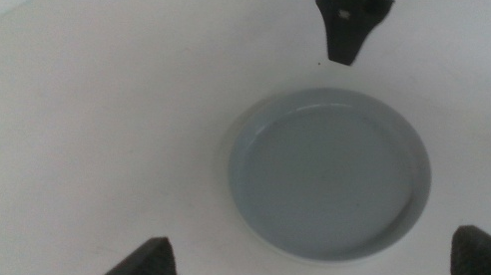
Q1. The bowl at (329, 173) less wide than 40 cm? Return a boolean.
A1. true

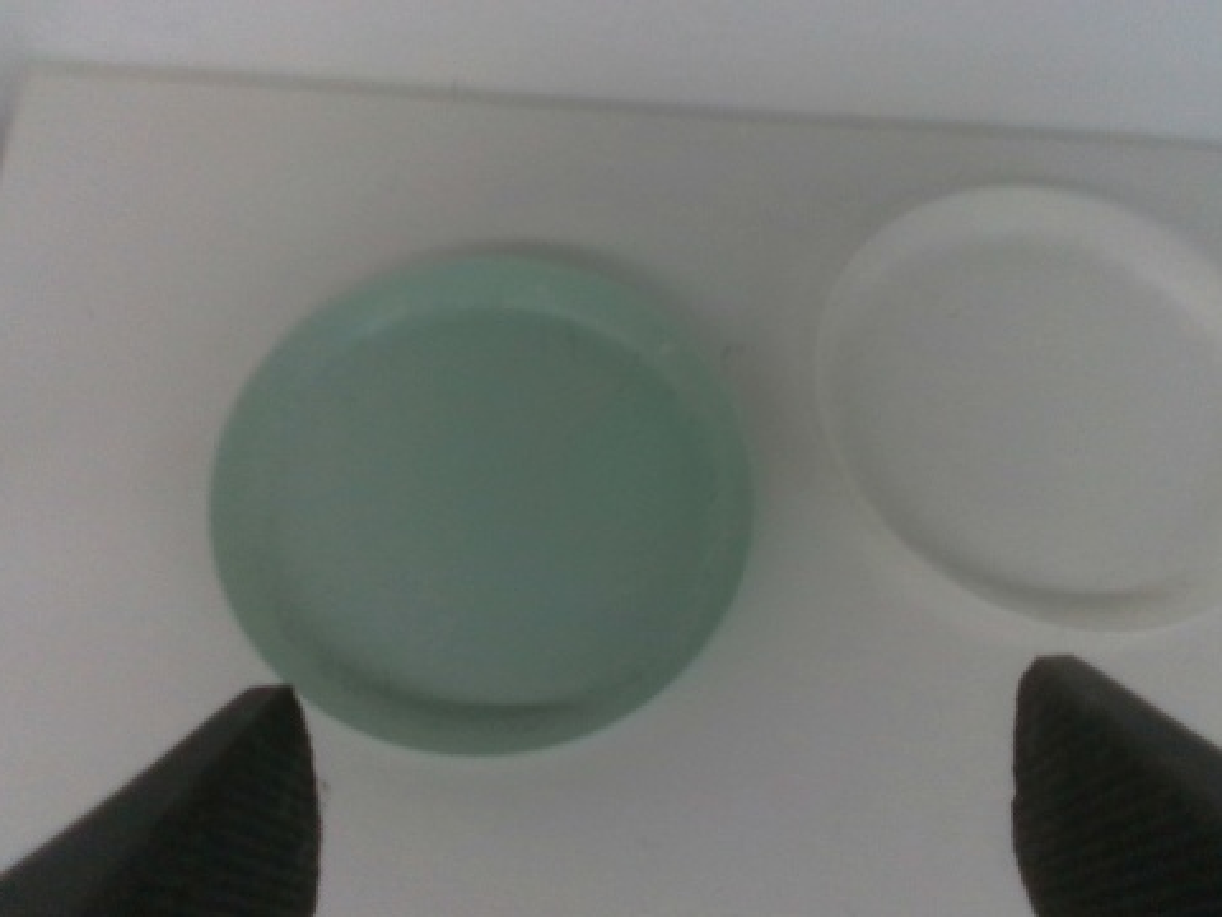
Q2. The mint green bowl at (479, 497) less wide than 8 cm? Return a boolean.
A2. false

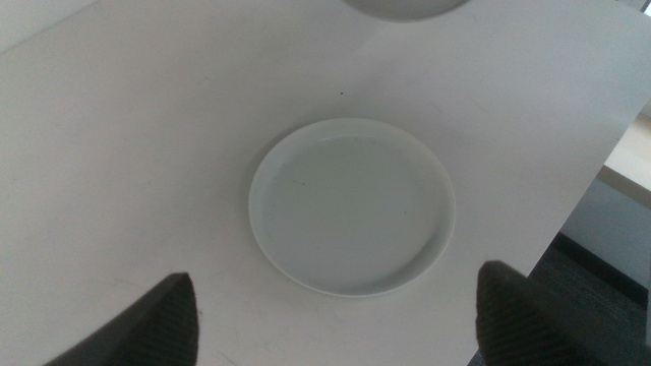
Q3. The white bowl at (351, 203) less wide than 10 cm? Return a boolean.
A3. false

